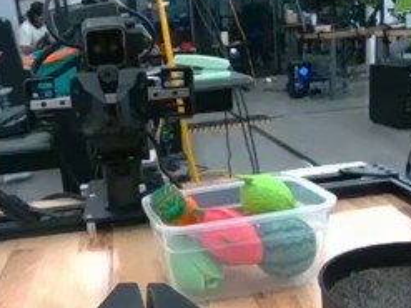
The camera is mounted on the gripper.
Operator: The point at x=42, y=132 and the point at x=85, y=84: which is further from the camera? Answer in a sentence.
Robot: The point at x=42, y=132 lies farther out.
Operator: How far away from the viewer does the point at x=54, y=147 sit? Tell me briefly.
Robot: Depth: 109.5 centimetres.
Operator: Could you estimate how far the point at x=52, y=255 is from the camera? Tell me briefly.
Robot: 65.5 centimetres, roughly.
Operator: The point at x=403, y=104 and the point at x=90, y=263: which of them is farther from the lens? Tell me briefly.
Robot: The point at x=403, y=104.
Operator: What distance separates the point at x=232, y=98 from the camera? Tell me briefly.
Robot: Somewhere near 116.2 centimetres.
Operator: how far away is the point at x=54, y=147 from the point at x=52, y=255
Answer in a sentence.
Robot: It's about 47.7 centimetres.
